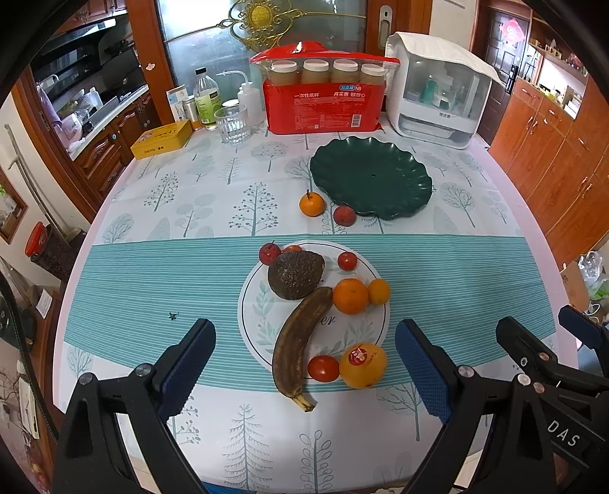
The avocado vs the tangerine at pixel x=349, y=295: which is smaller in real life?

The tangerine.

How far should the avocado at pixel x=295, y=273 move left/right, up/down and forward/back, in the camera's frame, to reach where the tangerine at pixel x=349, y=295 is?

6.6 centimeters right, then 2.8 centimeters down, then 0.4 centimeters forward.

